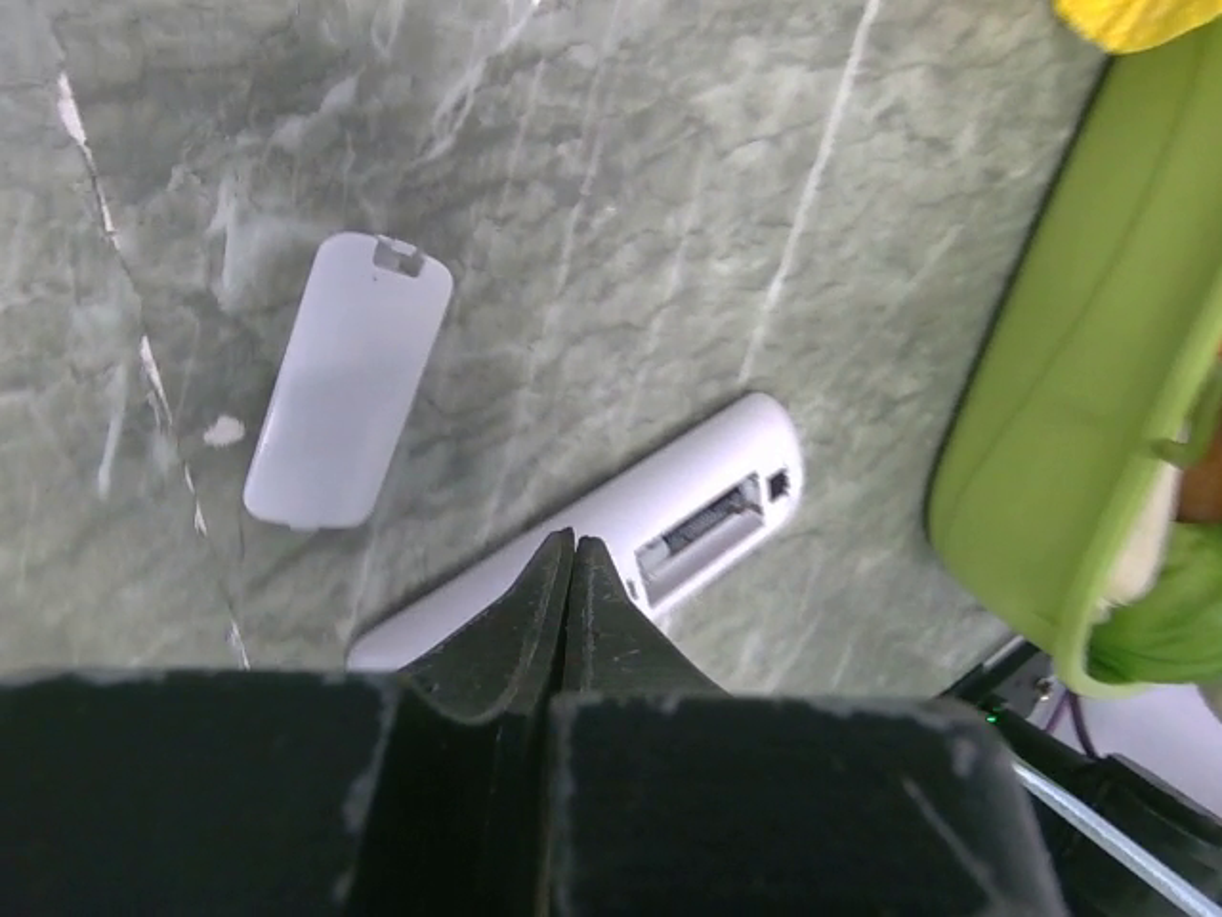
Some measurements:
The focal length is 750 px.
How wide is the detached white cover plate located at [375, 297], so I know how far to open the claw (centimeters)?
Close to 2.6 centimeters.
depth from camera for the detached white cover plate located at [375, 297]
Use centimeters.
The detached white cover plate located at [375, 297] sits about 14.1 centimeters away.
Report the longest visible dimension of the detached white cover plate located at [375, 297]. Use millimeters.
63 millimeters or so.
